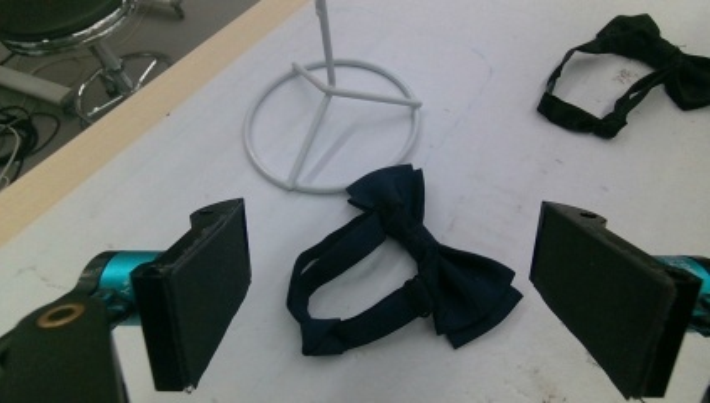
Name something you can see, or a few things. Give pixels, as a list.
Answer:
- navy bow tie (401, 266)

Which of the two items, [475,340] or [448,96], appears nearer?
[475,340]

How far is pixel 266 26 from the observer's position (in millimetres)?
379

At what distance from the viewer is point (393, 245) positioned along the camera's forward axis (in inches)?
8.95

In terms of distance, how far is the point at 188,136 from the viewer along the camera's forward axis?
11.21 inches

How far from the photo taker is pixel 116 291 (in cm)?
7.3

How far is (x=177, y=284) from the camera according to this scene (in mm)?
64

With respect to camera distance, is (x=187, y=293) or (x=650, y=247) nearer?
(x=187, y=293)

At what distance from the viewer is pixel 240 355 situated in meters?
0.201

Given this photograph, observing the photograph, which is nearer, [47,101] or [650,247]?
[650,247]

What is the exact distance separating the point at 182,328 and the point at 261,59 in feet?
0.998

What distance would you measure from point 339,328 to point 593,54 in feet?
0.979

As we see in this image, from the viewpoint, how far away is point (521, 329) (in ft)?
0.649

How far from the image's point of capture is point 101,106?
1.142m

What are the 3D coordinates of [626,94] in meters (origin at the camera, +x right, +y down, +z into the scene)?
(0.193, -0.076, 0.257)

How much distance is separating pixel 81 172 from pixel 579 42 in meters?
0.433

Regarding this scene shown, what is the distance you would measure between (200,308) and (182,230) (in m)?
0.191

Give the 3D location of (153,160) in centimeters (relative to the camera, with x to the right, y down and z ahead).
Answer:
(-15.4, -3.1, 27.6)
